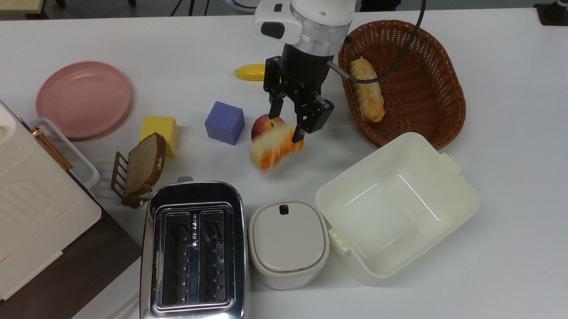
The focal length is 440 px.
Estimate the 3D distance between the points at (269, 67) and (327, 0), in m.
0.188
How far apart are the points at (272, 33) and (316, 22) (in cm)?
6.4
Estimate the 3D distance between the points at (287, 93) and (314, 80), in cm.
7.0
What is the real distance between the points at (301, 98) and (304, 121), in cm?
3.9
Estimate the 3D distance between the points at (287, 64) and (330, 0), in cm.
11.9
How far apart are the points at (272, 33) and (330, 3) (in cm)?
9.1
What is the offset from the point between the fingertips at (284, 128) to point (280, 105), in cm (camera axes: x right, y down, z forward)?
-0.9, -3.9, -0.3
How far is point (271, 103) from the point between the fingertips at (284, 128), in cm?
4.8
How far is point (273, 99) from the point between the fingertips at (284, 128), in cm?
5.5
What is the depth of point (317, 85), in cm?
65.9
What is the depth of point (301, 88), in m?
0.675
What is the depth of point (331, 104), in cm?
66.9
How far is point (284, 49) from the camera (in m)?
0.641
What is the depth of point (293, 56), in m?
0.625
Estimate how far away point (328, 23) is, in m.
0.575
